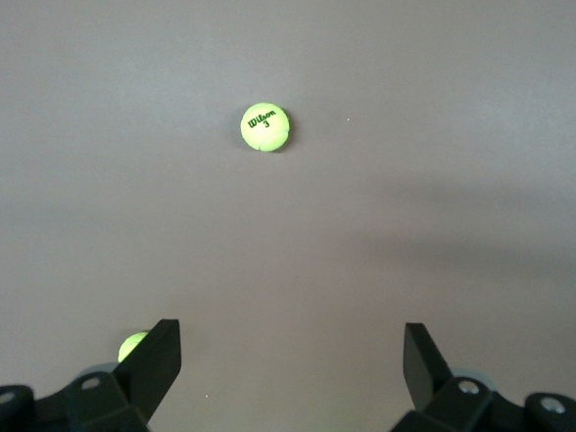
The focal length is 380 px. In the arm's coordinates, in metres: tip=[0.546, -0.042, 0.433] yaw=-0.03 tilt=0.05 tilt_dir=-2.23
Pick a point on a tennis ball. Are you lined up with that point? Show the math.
Tennis ball: at (264, 127)
Spot straight below the gripper: (318, 204)
Gap right in the picture ≈ -0.070 m
Gap up in the picture ≈ 0.118 m
Picture right, in the arm's axes = (cos(yaw), sin(yaw)) = (cos(-0.03), sin(-0.03)) = (1.000, -0.030)
Picture up, in the arm's axes = (-sin(yaw), cos(yaw)) = (0.030, 1.000)
Move = gap right · picture right + gap up · picture up = -0.070 · (1.000, -0.030) + 0.118 · (0.030, 1.000) = (-0.066, 0.120) m
New position = tip + move = (0.546, -0.042) + (-0.066, 0.120) = (0.480, 0.078) m
Length of the move = √((-0.066)² + 0.120²) = 0.137 m
Lined up (within 0.02 m)? 0.137 ≥ 0.02, so no
